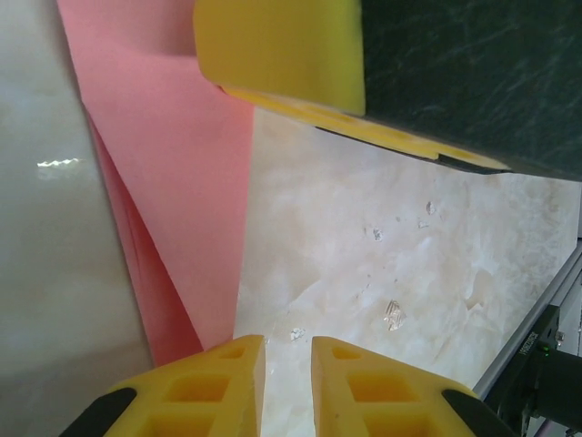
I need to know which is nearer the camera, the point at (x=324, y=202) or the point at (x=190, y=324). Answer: The point at (x=190, y=324).
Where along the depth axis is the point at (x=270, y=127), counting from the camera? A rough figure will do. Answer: 0.11 m.
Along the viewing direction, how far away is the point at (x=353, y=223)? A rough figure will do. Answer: 0.14 m.
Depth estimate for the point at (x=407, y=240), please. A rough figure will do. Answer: 0.17 m.
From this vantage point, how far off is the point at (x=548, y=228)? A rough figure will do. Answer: 0.36 m.
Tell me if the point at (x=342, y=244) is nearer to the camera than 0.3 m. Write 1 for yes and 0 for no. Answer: 1
